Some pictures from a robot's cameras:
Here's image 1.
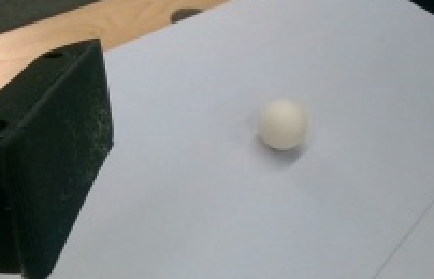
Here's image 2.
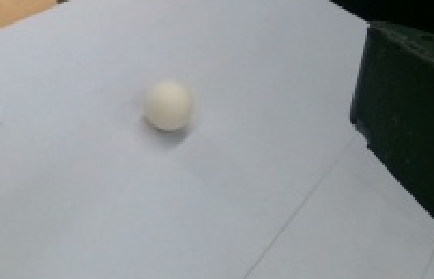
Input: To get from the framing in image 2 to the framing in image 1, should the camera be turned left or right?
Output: left
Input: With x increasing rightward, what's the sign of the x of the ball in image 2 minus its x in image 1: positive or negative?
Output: negative
